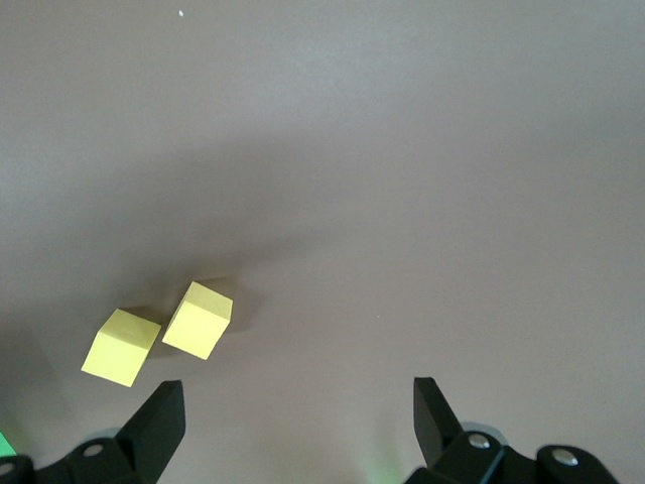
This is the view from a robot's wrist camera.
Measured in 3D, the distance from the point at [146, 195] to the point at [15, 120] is 157 mm.
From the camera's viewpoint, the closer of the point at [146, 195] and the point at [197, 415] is the point at [146, 195].
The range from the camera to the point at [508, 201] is 538 mm.
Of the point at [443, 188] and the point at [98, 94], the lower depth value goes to the point at [98, 94].
